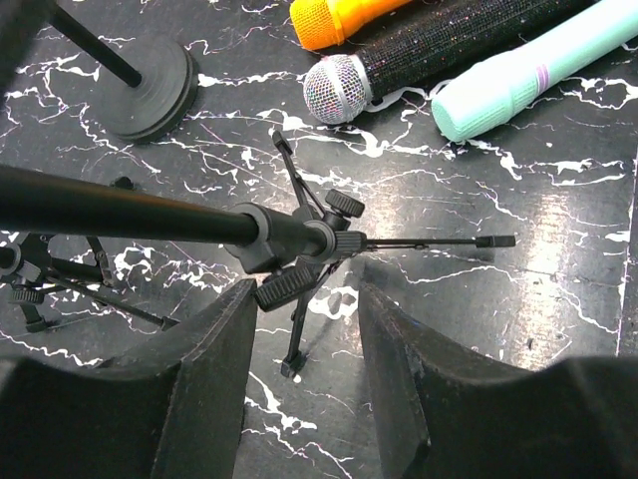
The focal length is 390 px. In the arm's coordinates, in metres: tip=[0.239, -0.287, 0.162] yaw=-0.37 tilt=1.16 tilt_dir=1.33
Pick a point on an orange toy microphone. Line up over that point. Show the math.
Orange toy microphone: at (324, 22)
Going straight down, the gripper lands at: (364, 320)
Gap right in the picture ≈ -0.018 m
Gap up in the picture ≈ 0.231 m
Picture right, in the arm's axes = (cos(yaw), sin(yaw)) = (cos(-0.37), sin(-0.37)) = (0.932, -0.362)
Picture up, in the arm's axes = (-sin(yaw), cos(yaw)) = (0.362, 0.932)
Move = gap right × picture right + gap up × picture up = -0.018 × (0.932, -0.362) + 0.231 × (0.362, 0.932) = (0.067, 0.222) m
Target = tip + move = (0.239, -0.287) + (0.067, 0.222) = (0.306, -0.065) m
Distance to move = √(0.067² + 0.222²) = 0.232 m
Lined up already (within 0.02 m)? 0.232 ≥ 0.02, so no
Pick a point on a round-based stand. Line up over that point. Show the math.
Round-based stand: at (141, 114)
Going straight down, the gripper lands at: (364, 320)
Gap right in the picture ≈ -0.204 m
Gap up in the picture ≈ 0.193 m
Picture right, in the arm's axes = (cos(yaw), sin(yaw)) = (cos(-0.37), sin(-0.37)) = (0.932, -0.362)
Picture up, in the arm's axes = (-sin(yaw), cos(yaw)) = (0.362, 0.932)
Move = gap right × picture right + gap up × picture up = -0.204 × (0.932, -0.362) + 0.193 × (0.362, 0.932) = (-0.120, 0.254) m
Target = tip + move = (0.239, -0.287) + (-0.120, 0.254) = (0.119, -0.033) m
Distance to move = √((-0.120)² + 0.254²) = 0.281 m
Lined up already (within 0.02 m)? 0.281 ≥ 0.02, so no
